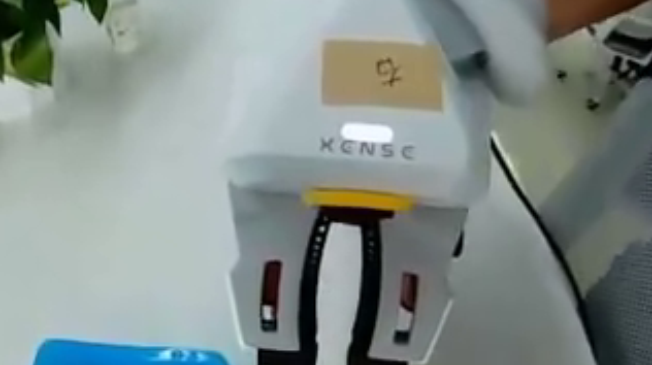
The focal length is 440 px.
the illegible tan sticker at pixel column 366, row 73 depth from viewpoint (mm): 87
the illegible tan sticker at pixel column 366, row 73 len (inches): 1.0
